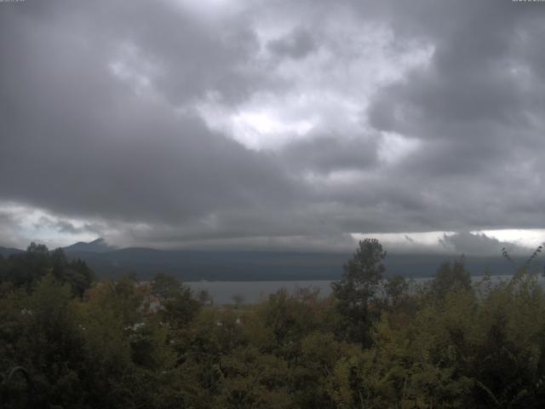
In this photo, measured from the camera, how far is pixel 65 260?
239 ft

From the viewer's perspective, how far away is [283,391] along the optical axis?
1195 cm

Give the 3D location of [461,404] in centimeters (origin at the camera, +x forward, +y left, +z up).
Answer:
(941, -336, -354)

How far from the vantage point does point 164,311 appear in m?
27.0

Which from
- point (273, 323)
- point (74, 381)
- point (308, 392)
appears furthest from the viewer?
point (273, 323)

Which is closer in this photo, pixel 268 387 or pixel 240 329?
pixel 268 387

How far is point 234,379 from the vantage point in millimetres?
13453

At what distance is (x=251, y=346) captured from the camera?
54.0 ft

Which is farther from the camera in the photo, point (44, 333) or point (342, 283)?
point (342, 283)

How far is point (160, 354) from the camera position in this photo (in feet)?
47.7

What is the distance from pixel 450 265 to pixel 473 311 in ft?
96.3

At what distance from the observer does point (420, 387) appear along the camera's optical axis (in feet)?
31.7

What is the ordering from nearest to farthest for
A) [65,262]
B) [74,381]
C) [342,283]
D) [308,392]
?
1. [74,381]
2. [308,392]
3. [342,283]
4. [65,262]

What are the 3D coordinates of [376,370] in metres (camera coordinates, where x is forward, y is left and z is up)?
(10.30, -2.02, -3.21)

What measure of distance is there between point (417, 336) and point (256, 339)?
25.1 ft

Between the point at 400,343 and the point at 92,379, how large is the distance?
19.9 ft

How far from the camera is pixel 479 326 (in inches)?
387

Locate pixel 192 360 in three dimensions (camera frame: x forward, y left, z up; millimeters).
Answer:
(17438, 2641, -5129)

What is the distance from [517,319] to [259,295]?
13663 millimetres

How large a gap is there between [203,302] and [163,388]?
56.4 feet

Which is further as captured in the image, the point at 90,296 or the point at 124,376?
the point at 90,296

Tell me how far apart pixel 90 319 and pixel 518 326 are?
8603mm

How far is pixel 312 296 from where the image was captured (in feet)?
97.6
